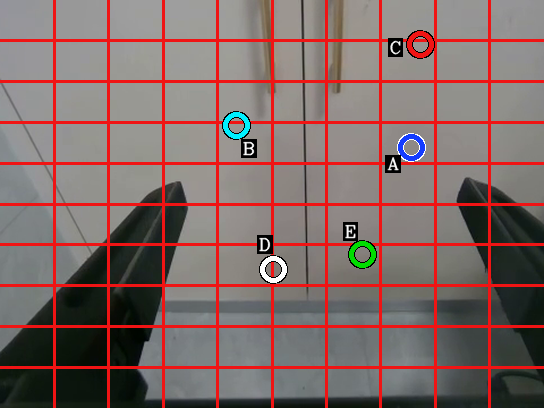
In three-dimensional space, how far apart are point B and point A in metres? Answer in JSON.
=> {"result_m": 0.243}
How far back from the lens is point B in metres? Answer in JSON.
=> {"result_m": 0.499}
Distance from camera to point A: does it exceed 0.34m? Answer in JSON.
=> {"result": true}
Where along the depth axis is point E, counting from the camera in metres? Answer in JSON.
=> {"result_m": 0.637}
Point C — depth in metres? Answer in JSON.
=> {"result_m": 0.412}
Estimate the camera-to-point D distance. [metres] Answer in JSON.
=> {"result_m": 0.679}
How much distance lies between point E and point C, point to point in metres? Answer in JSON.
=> {"result_m": 0.355}
